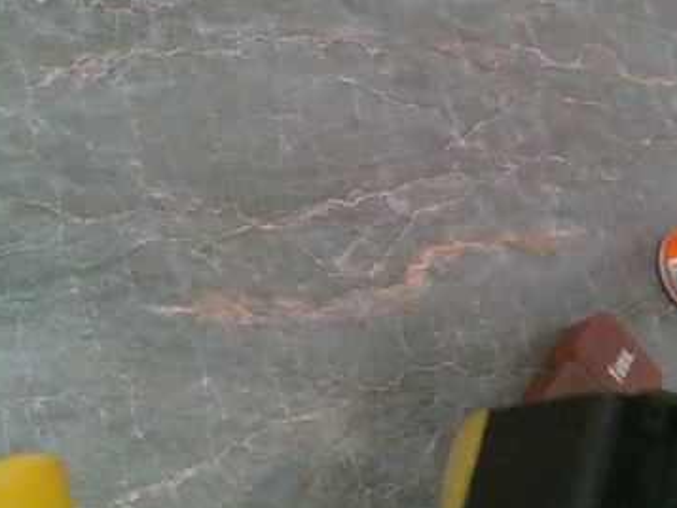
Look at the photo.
Is point 645,16 set back farther from the camera than point 537,124? Yes or no?
yes

For this image, determine the depth of point 499,165. Answer in meters.
From the lens, point 499,165 is about 0.321 m away.

If I'm looking through this camera, how far away is point 103,306? Answer in meters.
The distance from the camera to point 103,306 is 0.233 m.

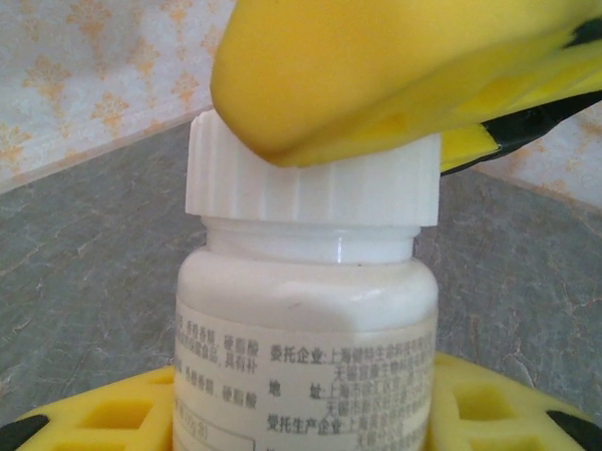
Is point 419,218 set back farther from the camera than point 170,73? Yes or no?
no

For this image, determine the depth of point 149,16. Answer in meters.
From the lens, point 149,16 is about 0.552 m away.

If I'm looking through this camera, how far away is point 169,318? Answer in meters.
The distance from the camera to point 169,318 is 0.335 m.

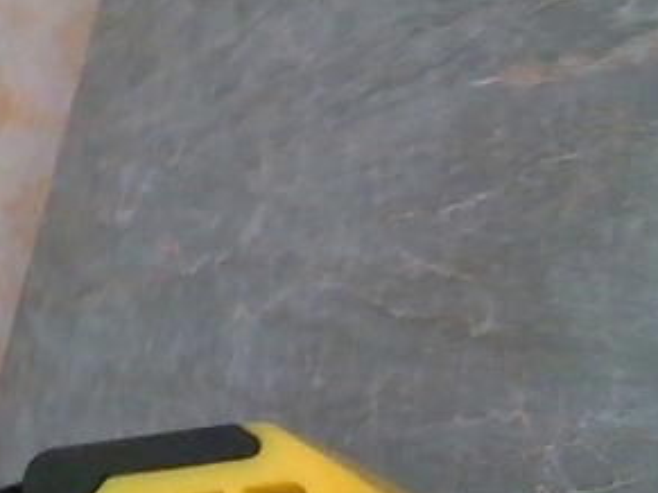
Is point 475,16 set back farther from the camera than point 39,392? Yes or no?
no

For this image, determine the depth of point 68,240. Answer in meters.
From the lens, point 68,240 is about 0.601 m away.

If I'm looking through this camera, how far away is point 152,304? Answer in meters.
The distance from the camera to point 152,304 is 0.513 m.

